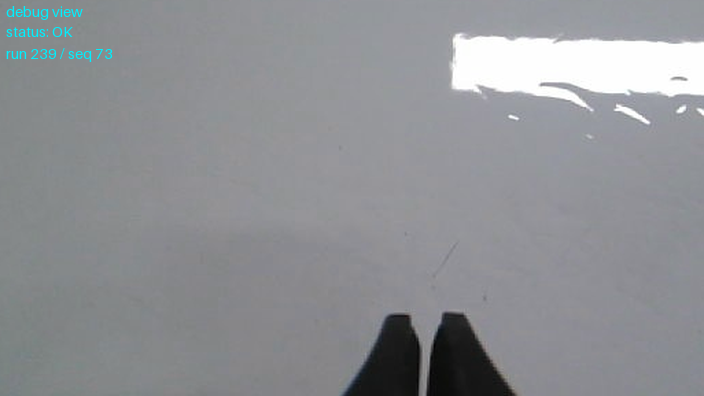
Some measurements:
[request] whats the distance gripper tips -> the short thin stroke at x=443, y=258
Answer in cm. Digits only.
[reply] 13.5
